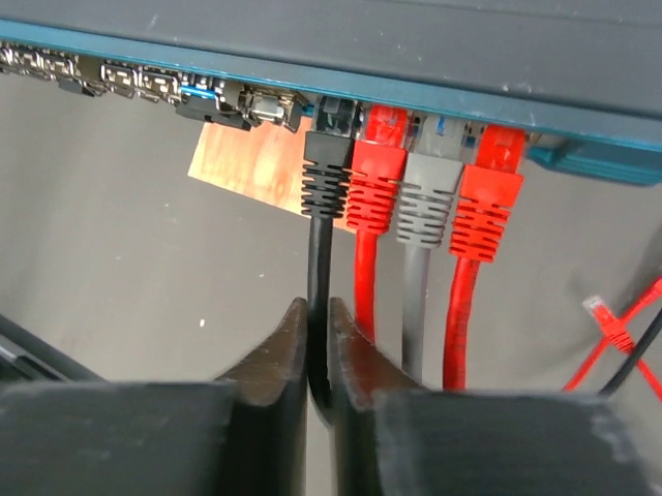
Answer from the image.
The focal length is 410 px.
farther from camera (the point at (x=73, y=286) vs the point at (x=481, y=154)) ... The point at (x=73, y=286)
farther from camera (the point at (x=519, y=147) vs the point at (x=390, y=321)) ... The point at (x=390, y=321)
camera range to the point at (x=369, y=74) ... 94 mm
